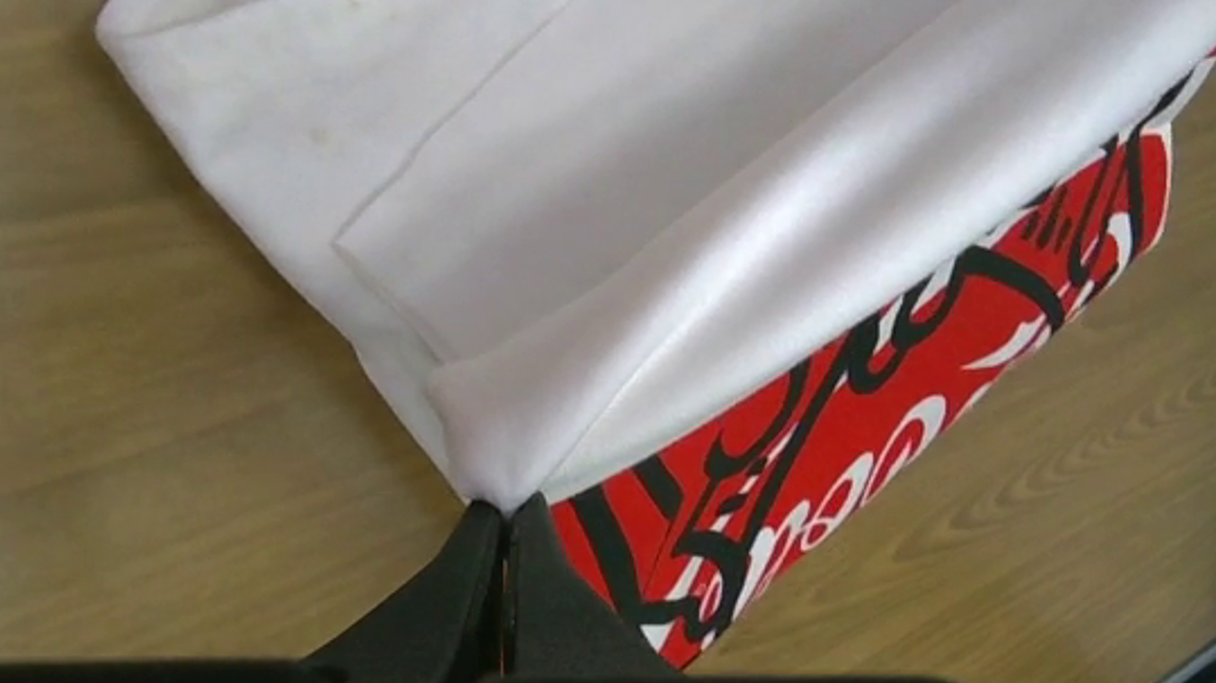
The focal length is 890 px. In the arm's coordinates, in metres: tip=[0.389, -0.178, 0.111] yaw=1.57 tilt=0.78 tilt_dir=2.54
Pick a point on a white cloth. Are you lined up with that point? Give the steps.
White cloth: pixel (592, 125)
Where the gripper would land if lowered vertically: (345, 388)
Offset right in the picture: about 0.067 m
Offset up in the picture: about 0.066 m
Picture right, in the arm's axes = (cos(yaw), sin(yaw)) = (cos(1.57), sin(1.57)) = (0.001, 1.000)
Picture up, in the arm's axes = (-sin(yaw), cos(yaw)) = (-1.000, 0.001)
Move = offset right * picture right + offset up * picture up = 0.067 * (0.001, 1.000) + 0.066 * (-1.000, 0.001) = (-0.066, 0.067) m
Target = tip + move = (0.389, -0.178) + (-0.066, 0.067) = (0.323, -0.111) m
Distance to move = sqrt((-0.066)^2 + 0.067^2) = 0.094 m
Lined up (within 0.02 m)? 0.094 >= 0.02, so no
